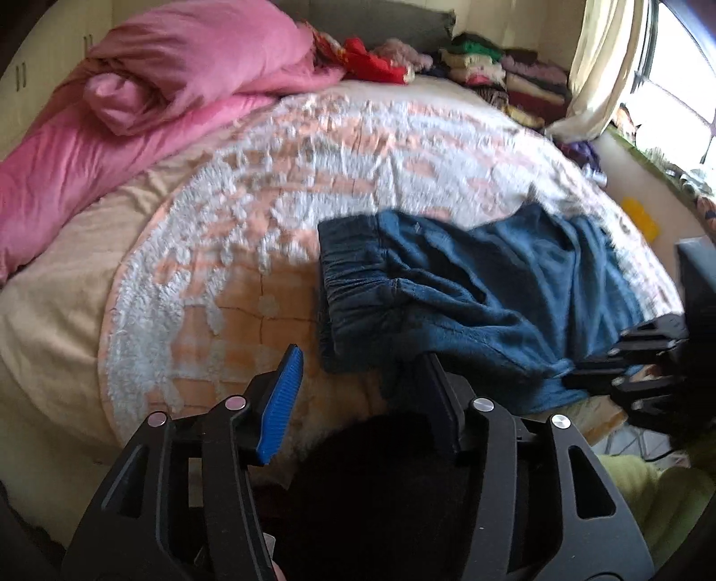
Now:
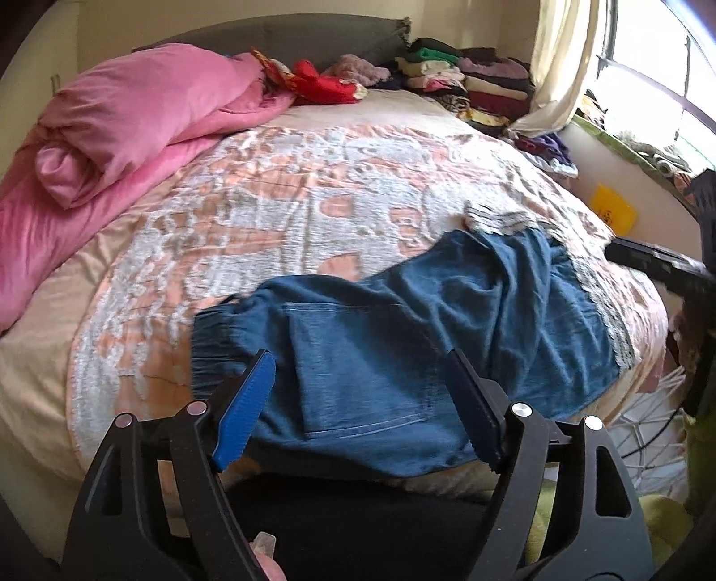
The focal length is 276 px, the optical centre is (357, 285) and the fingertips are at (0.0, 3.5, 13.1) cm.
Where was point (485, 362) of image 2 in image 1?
[565, 317]
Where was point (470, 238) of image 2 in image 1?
[544, 212]
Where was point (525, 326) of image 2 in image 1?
[590, 292]
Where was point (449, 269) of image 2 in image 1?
[530, 234]
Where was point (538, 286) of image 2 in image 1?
[596, 264]
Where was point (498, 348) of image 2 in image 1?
[574, 305]
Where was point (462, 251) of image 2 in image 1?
[538, 222]
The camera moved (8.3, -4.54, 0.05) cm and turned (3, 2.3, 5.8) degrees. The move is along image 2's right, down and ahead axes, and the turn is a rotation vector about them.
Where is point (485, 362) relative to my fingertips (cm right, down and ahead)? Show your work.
Match in image 1: (565, 317)
Lens distortion: too large to triangulate
Depth ~ 21.5 cm
Right of the camera ~ 11.2 cm
Down from the camera ~ 6.8 cm
From the fingertips = (right, down, depth) - fingertips = (11.2, 6.8, 21.5) - (0.0, 3.5, 13.1) = (11.2, 3.3, 8.4) cm
Would the fingertips close on that exact spot? no
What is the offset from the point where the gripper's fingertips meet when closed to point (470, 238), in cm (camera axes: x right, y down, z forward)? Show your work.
Match in image 1: (544, 212)
Lens distortion: too large to triangulate
Depth ~ 28.4 cm
Right of the camera ~ 12.5 cm
Down from the camera ~ -5.1 cm
From the fingertips = (right, down, depth) - fingertips = (12.5, -5.1, 28.4) - (0.0, 3.5, 13.1) = (12.5, -8.6, 15.3) cm
Would the fingertips close on that exact spot? no
